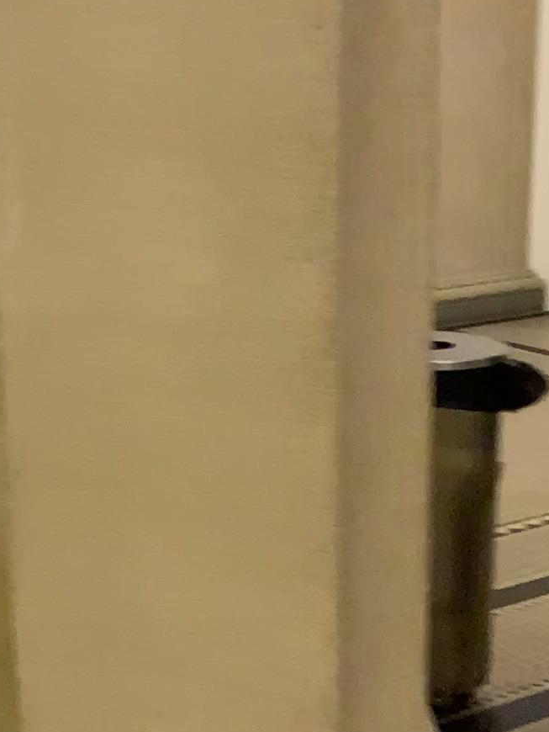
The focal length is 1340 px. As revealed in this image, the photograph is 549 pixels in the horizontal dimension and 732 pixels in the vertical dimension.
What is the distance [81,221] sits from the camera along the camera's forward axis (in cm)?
199

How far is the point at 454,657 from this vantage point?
11.3ft

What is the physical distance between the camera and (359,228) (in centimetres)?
216

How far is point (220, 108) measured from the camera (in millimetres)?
1971

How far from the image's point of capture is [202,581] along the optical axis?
2126 millimetres

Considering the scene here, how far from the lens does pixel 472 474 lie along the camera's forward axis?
3.15 meters

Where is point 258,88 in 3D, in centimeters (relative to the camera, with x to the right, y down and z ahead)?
(-2, -40, 197)

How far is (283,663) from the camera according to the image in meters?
2.17

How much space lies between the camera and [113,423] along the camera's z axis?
2.06m

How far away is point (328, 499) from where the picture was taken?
2116 millimetres
